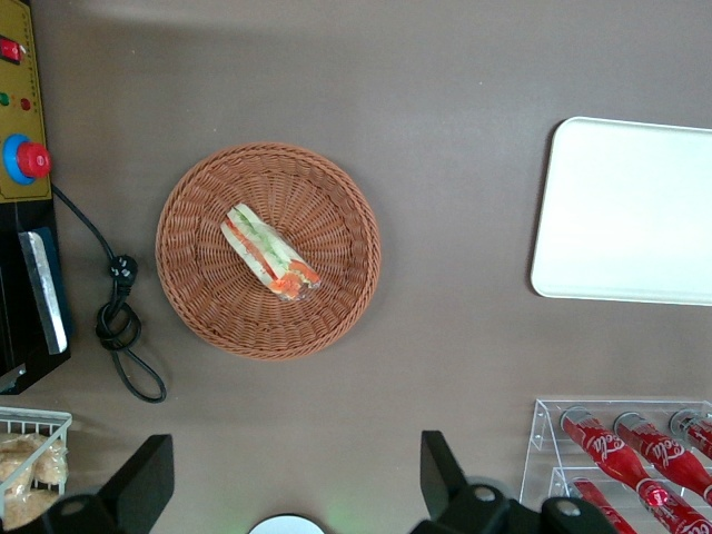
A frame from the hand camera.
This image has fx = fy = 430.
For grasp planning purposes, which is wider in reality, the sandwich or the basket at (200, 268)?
The basket.
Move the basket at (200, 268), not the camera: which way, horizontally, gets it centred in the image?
Right.
